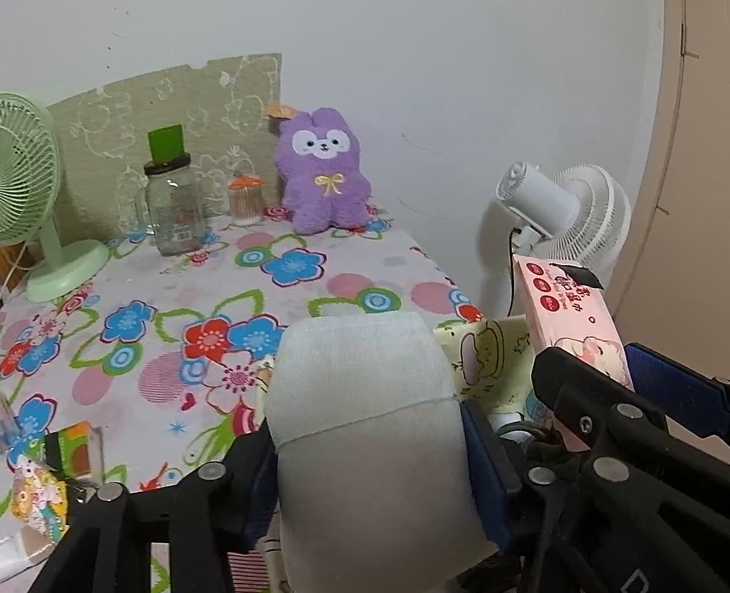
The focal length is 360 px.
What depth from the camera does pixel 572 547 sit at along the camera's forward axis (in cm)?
4.3

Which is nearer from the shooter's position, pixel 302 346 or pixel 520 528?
pixel 520 528

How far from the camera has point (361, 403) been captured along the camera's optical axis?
0.301ft

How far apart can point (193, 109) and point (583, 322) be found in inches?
24.28

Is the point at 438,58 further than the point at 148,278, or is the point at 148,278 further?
the point at 438,58

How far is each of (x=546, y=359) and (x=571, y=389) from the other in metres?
0.019

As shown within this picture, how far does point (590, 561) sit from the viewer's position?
3.9 cm

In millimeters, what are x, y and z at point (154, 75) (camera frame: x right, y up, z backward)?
(-346, 364, -435)

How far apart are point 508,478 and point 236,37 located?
0.647 m

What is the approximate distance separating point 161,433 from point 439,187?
0.670 metres

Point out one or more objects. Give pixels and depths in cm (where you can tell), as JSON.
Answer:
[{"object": "yellow printed fabric basket", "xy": [488, 346], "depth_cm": 20.8}, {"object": "floral-cloth table", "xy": [136, 311], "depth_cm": 36.8}, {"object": "purple plush", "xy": [324, 176], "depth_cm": 50.8}, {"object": "green desk fan", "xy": [7, 188]}, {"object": "glass jar", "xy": [174, 206]}, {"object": "white soft pack", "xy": [371, 429], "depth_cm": 8.8}]

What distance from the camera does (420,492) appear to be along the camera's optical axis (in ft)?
0.268

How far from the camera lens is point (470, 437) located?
0.297 ft

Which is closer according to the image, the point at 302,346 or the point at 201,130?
the point at 302,346

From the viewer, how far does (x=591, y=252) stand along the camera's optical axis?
0.553m

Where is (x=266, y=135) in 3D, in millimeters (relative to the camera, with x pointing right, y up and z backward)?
(-170, 278, -564)

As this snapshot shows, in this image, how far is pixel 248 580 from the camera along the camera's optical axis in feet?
0.512

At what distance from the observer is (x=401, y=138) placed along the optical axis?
64.1cm
